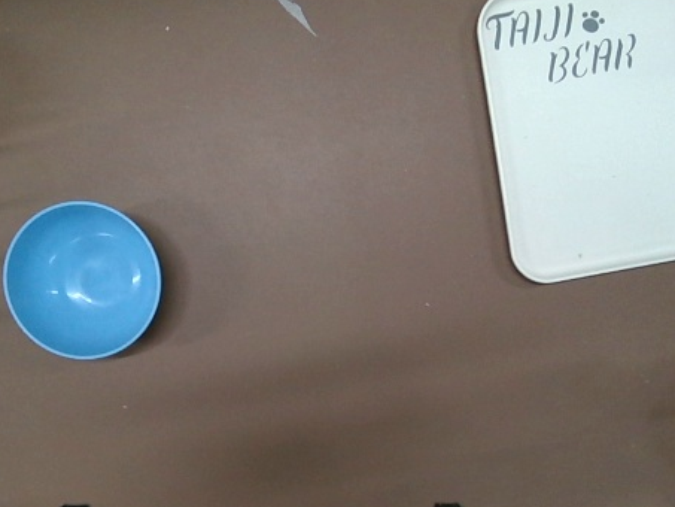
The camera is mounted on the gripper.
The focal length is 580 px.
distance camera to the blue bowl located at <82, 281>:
51.0 cm
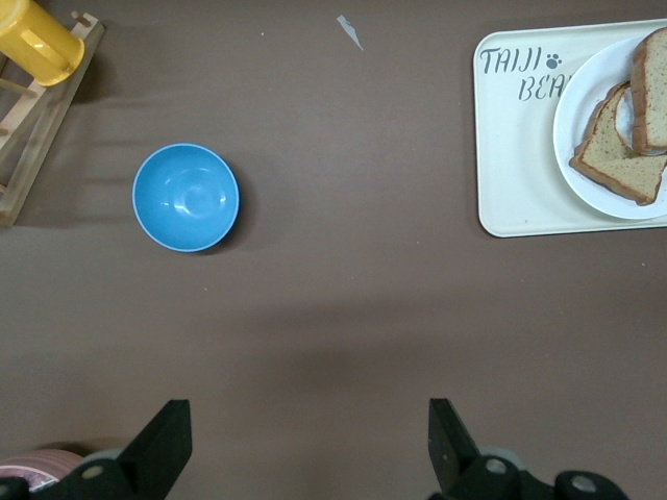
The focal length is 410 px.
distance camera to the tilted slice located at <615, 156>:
50.7 cm
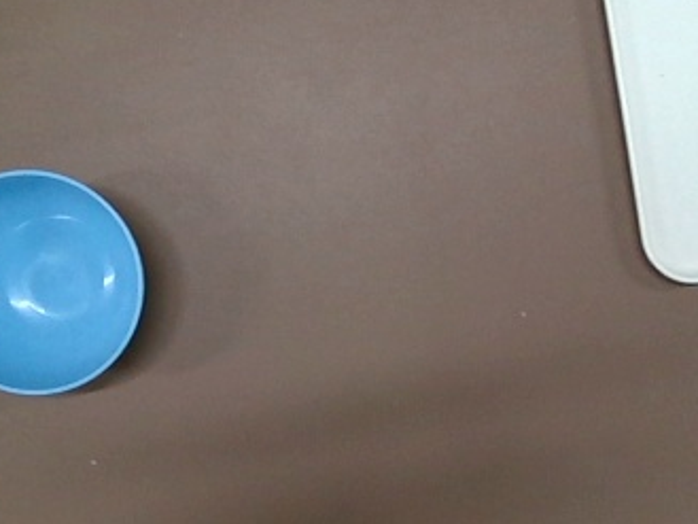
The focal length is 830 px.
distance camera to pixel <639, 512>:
53.7 cm
